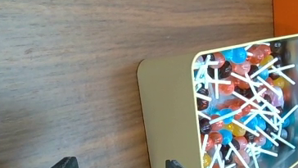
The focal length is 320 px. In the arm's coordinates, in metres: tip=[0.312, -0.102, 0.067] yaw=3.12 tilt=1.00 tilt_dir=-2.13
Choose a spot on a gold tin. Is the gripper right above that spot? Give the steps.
Gold tin: pixel (166, 127)
Where the gripper would land: (64, 151)
Gap right in the image ≈ 0.064 m
Gap up in the image ≈ 0.013 m
Image right, in the arm's axes = (cos(yaw), sin(yaw)) = (cos(3.12), sin(3.12)) = (-1.000, 0.022)
Image up, in the arm's axes = (-sin(yaw), cos(yaw)) = (-0.022, -1.000)
Move = gap right × image right + gap up × image up = 0.064 × (-1.000, 0.022) + 0.013 × (-0.022, -1.000) = (-0.064, -0.012) m
New position = tip + move = (0.312, -0.102) + (-0.064, -0.012) = (0.248, -0.114) m
Distance to move = √((-0.064)² + (-0.012)²) = 0.065 m
Lined up (within 0.02 m)? 0.065 ≥ 0.02, so no
